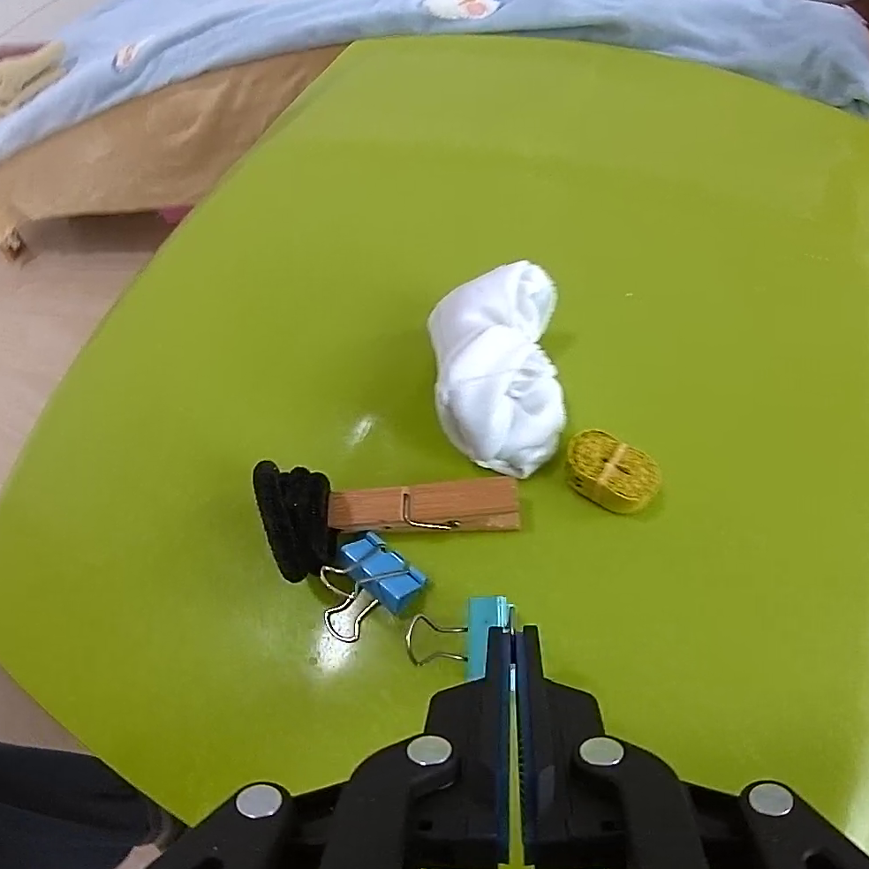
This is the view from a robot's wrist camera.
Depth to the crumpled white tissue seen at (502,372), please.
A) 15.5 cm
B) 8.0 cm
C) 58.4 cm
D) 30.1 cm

A

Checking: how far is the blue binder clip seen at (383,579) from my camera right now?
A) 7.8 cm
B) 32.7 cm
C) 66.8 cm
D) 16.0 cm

D

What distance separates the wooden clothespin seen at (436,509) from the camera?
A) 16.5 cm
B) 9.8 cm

A

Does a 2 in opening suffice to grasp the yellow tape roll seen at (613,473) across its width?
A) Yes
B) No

A

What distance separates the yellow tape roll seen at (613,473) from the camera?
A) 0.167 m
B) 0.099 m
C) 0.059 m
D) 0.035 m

A

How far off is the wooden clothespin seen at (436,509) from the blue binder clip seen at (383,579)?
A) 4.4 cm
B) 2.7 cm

B

